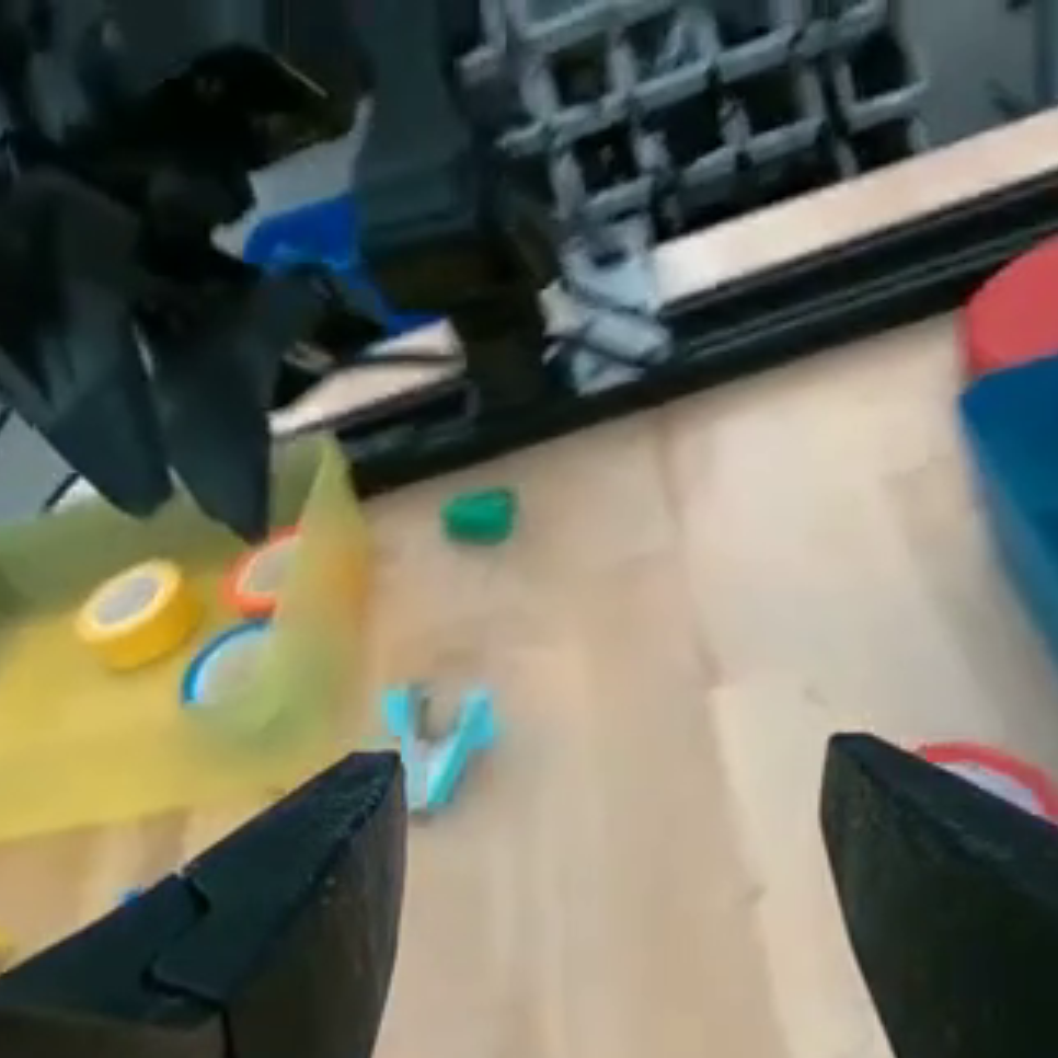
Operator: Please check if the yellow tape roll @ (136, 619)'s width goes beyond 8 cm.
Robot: No.
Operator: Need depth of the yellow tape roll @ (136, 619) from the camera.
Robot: 55.6 cm.
